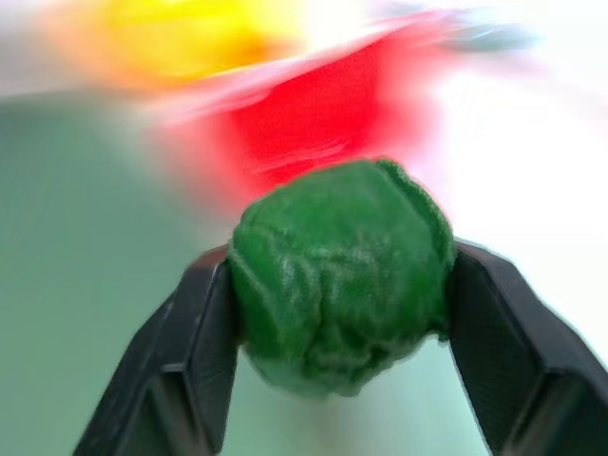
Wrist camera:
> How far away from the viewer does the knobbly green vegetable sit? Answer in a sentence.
The range from the camera to the knobbly green vegetable is 7.4 centimetres.
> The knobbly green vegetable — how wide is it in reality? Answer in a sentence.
In reality, the knobbly green vegetable is 5.0 centimetres wide.
